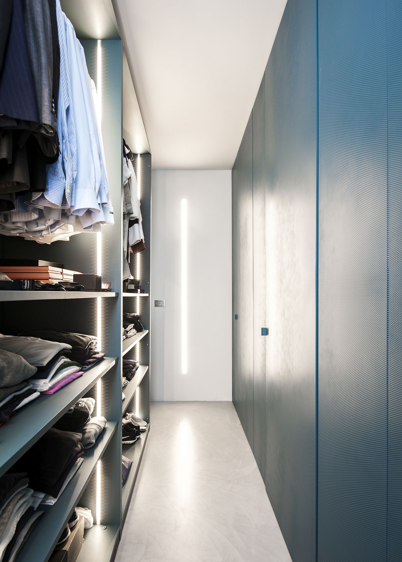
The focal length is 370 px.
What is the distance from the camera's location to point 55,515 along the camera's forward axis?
1096 millimetres

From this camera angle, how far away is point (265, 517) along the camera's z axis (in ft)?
6.40

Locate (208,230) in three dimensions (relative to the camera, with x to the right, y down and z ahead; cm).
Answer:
(9, -57, 418)

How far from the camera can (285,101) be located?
68.4 inches

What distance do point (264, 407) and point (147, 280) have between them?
5.17ft

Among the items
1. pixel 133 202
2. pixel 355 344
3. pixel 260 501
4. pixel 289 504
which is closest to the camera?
pixel 355 344

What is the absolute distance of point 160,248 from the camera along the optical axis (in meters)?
4.17

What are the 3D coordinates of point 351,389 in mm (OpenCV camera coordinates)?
(413, 299, 1018)

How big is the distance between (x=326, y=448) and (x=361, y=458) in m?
0.26

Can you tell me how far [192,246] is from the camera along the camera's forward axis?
4.18 meters

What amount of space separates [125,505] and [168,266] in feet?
8.55

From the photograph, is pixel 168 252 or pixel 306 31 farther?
pixel 168 252

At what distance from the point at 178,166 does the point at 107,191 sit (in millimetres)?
2898

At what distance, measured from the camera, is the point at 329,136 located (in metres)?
1.18

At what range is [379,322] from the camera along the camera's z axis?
2.85ft

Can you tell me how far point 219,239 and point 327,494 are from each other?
323 centimetres

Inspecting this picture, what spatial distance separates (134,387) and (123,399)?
0.41 m

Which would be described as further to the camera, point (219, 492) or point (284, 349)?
point (219, 492)

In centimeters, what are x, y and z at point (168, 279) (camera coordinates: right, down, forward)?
(-36, -2, 416)

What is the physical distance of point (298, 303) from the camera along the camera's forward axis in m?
1.51

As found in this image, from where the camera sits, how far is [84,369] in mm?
1487

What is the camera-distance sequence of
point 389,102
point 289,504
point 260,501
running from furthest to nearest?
point 260,501, point 289,504, point 389,102

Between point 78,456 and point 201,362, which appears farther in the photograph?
point 201,362
